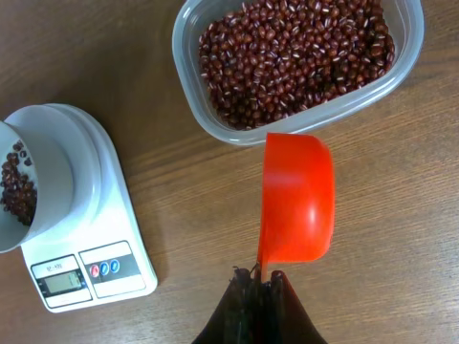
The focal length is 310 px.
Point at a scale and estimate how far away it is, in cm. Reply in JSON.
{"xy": [88, 263], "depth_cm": 32.9}
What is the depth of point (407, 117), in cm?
25.3
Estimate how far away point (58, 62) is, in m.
0.350
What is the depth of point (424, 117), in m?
0.250
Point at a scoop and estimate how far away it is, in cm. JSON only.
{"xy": [298, 200], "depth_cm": 9.8}
